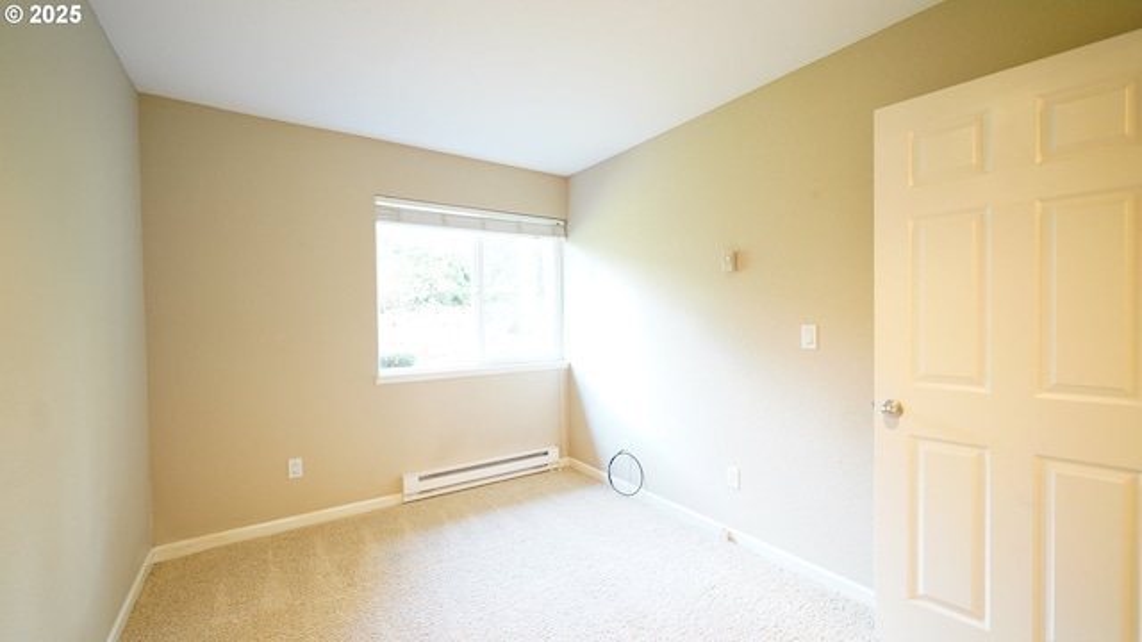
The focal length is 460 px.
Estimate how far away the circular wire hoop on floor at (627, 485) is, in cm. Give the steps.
Endpoints: (626, 449), (626, 497)
True size ≈ 34.6 cm
Size in the image = 497 - 449 = 48 px
Distance from the camera = focal length · true size / size in the image = 460 · 34.6 / 48 = 331.6 cm
